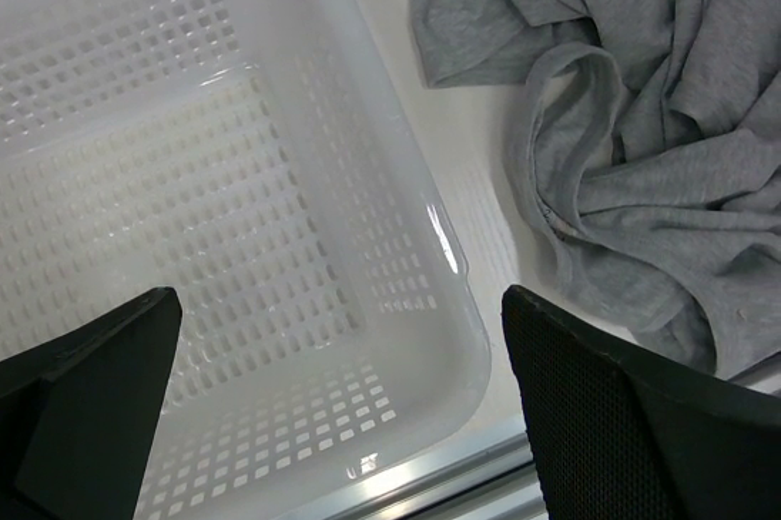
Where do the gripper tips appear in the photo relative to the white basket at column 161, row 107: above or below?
below
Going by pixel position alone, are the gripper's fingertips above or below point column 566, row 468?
above
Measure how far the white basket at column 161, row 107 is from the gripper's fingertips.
0.246 m
